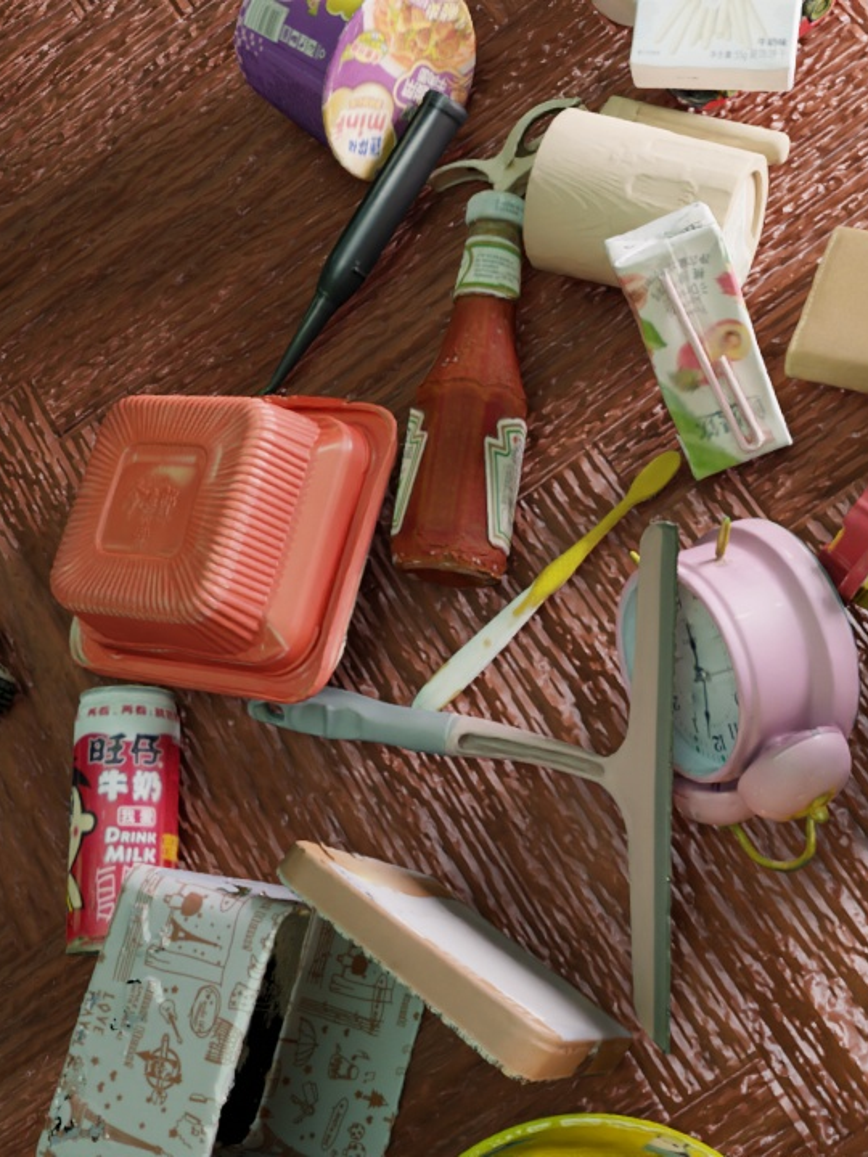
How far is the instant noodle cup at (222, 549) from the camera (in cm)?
76.3
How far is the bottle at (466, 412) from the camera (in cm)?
76.3
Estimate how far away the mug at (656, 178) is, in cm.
76.7
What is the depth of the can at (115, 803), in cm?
75.7
